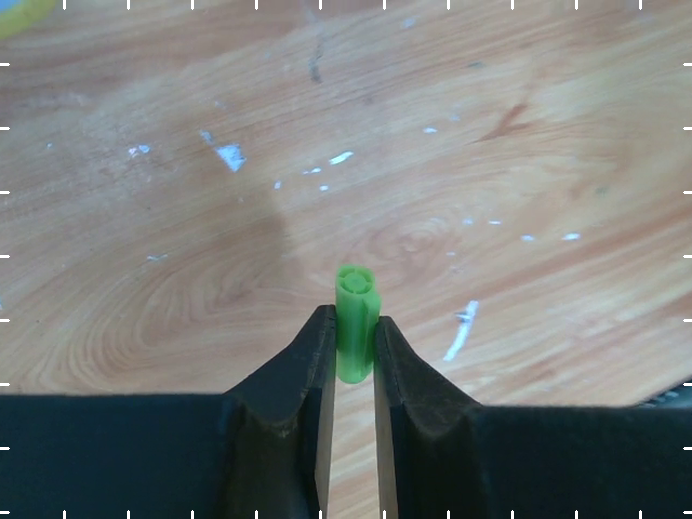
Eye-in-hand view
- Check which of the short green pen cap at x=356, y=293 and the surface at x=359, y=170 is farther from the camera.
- The surface at x=359, y=170
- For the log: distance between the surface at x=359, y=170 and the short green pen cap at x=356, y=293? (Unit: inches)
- 2.7 in
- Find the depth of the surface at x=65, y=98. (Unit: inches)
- 5.9 in
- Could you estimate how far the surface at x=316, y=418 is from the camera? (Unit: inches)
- 3.0 in
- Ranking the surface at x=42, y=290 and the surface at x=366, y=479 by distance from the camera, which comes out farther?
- The surface at x=366, y=479
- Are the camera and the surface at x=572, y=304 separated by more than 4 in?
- Yep
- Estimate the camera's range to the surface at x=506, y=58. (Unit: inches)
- 7.3 in
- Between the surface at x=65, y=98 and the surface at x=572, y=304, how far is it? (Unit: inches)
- 9.5 in
